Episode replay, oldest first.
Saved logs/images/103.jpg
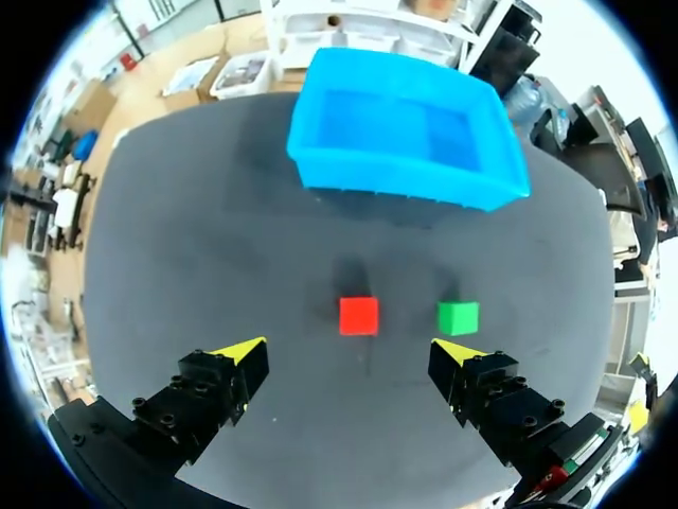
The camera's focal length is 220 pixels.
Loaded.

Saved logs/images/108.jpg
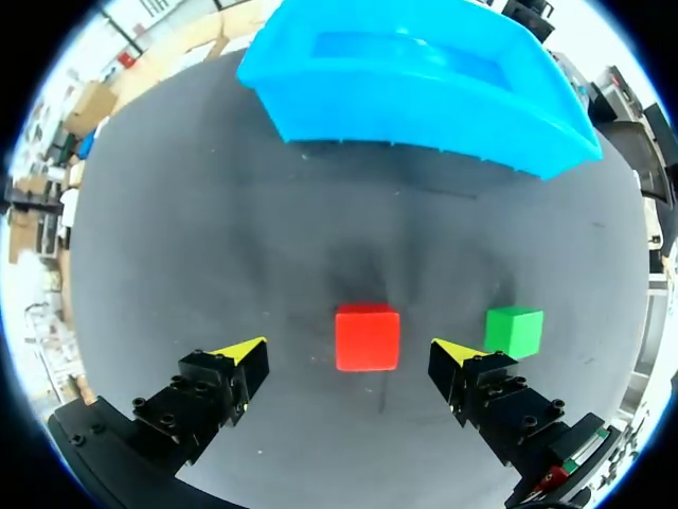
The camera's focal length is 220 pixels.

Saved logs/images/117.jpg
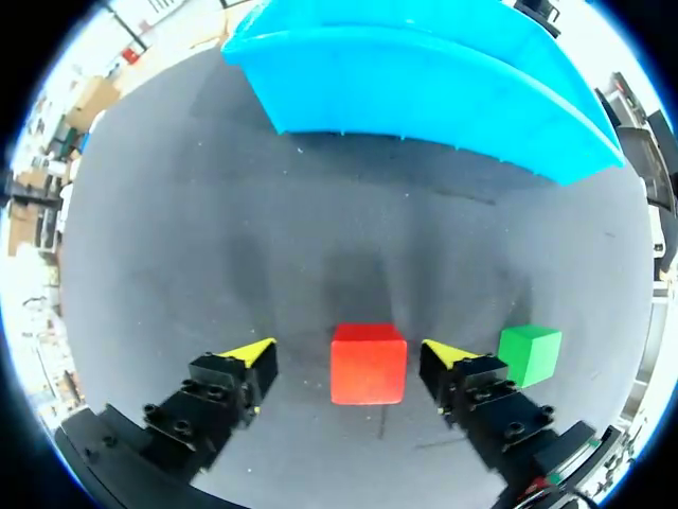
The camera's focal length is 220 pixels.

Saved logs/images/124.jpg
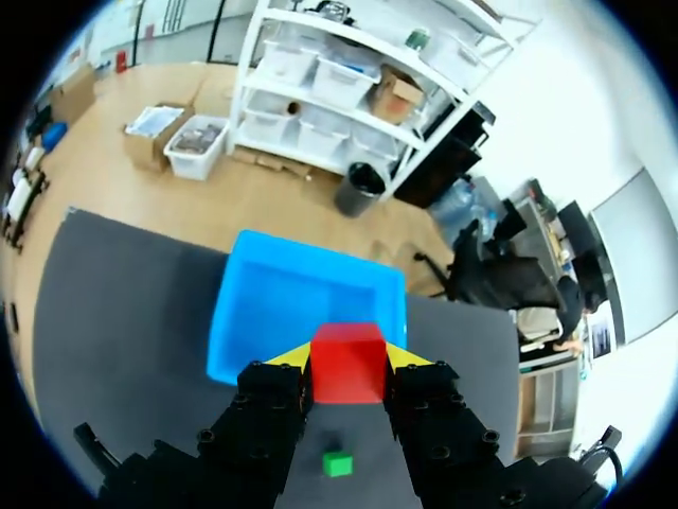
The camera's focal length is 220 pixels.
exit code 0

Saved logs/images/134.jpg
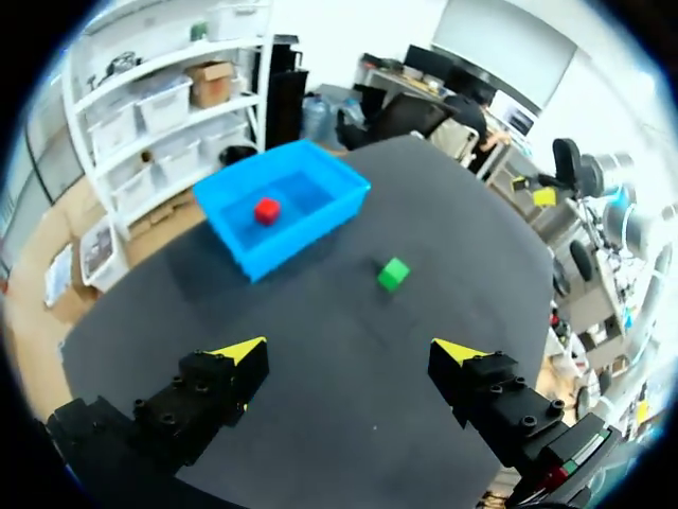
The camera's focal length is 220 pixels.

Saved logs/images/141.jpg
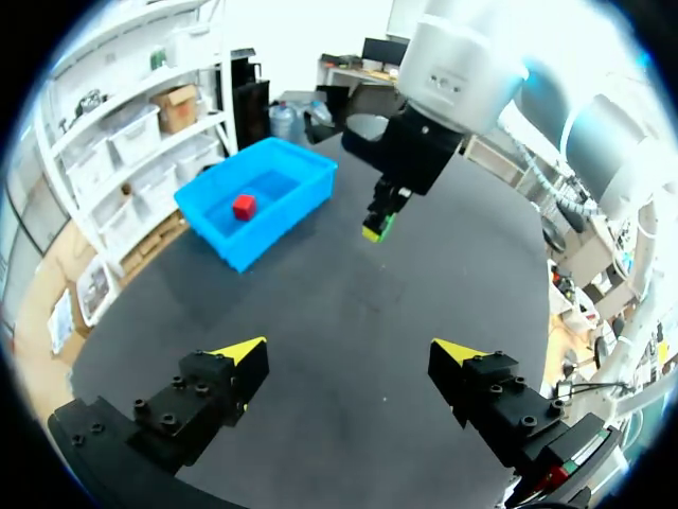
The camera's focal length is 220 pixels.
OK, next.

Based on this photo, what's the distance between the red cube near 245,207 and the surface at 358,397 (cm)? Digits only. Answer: 30.9
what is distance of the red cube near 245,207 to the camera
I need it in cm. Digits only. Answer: 31.6
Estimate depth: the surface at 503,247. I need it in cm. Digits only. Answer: 41.4
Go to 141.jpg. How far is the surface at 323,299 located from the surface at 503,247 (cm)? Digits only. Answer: 40.8
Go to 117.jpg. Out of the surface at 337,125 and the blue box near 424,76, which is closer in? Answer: blue box near 424,76
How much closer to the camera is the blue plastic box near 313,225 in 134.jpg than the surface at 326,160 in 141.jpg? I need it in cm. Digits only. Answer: 4.9
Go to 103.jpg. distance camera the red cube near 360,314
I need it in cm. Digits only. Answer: 17.7
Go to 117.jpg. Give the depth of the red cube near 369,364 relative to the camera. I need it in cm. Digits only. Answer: 7.9
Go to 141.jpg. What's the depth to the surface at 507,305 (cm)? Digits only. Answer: 32.4
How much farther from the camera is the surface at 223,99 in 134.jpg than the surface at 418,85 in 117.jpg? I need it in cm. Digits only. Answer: 80.3
